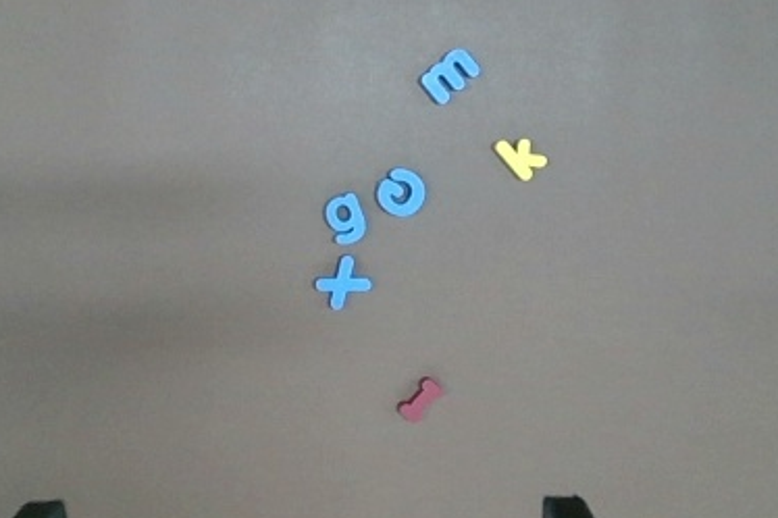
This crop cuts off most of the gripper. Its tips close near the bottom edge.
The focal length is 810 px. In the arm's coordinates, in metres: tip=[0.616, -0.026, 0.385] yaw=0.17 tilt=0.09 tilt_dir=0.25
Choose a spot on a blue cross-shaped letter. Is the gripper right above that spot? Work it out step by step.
Blue cross-shaped letter: at (340, 286)
Spot straight below the gripper: (287, 244)
Error right in the picture ≈ 0.035 m
Error up in the picture ≈ -0.029 m
Picture right, in the arm's axes = (cos(yaw), sin(yaw)) = (cos(0.17), sin(0.17)) = (0.986, 0.169)
Picture up, in the arm's axes = (-sin(yaw), cos(yaw)) = (-0.169, 0.986)
Move = error right · picture right + error up · picture up = 0.035 · (0.986, 0.169) + (-0.029) · (-0.169, 0.986) = (0.039, -0.023) m
Target = tip + move = (0.616, -0.026) + (0.039, -0.023) = (0.655, -0.049) m
Length of the move = √(0.039² + (-0.023)²) = 0.045 m
Lined up (within 0.02 m)? 0.045 ≥ 0.02, so no
